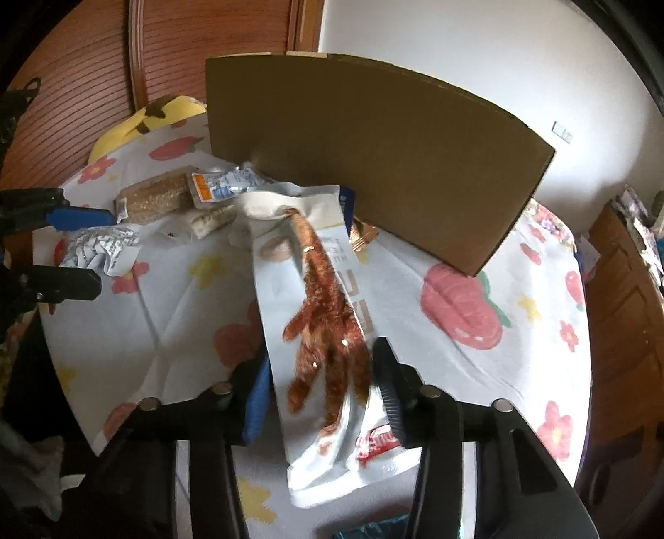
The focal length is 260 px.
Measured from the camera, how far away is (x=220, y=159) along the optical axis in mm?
256

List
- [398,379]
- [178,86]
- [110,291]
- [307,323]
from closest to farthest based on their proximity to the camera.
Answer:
[398,379] → [307,323] → [110,291] → [178,86]

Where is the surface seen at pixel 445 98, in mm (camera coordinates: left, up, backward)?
(-70, 103, -110)

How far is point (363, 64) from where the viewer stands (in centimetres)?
11.8

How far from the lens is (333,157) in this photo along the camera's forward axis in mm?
183

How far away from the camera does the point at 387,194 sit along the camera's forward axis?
7.07 inches

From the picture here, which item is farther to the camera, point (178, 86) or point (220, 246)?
point (178, 86)

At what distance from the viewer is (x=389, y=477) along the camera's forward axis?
0.305 feet

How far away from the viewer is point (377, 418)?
9.7 centimetres

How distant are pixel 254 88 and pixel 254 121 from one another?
0.033m

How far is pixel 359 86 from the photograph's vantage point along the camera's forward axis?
0.131 m

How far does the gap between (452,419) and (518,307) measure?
0.550 ft

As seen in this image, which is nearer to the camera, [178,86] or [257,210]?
[257,210]

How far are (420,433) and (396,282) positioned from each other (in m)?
0.118

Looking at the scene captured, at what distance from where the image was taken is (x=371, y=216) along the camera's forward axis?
0.202 meters

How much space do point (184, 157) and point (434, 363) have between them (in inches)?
13.07

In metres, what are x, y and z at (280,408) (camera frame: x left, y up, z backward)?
(0.018, -0.054, -0.092)

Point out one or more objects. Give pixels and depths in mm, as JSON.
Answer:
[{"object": "chicken-foot pouch", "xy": [319, 299], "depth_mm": 117}]
